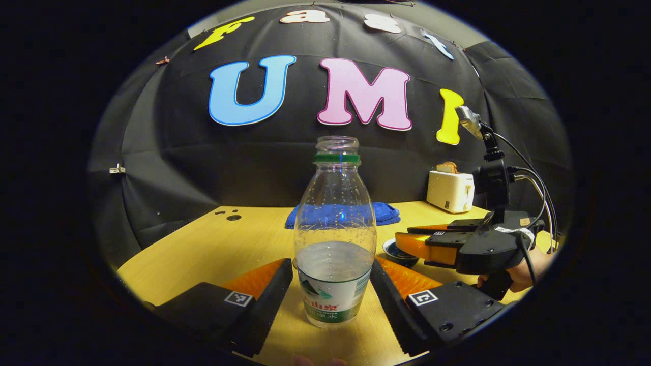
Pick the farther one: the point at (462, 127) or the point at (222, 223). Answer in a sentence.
It would be the point at (462, 127).
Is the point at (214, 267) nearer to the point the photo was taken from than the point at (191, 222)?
yes
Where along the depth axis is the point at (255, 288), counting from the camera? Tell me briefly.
0.086 meters.
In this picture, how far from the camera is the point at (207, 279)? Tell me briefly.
Roughly 0.180 meters from the viewpoint.
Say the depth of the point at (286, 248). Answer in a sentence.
It's 0.332 meters away.
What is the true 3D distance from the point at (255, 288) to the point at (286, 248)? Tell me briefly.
Roughly 0.261 meters.
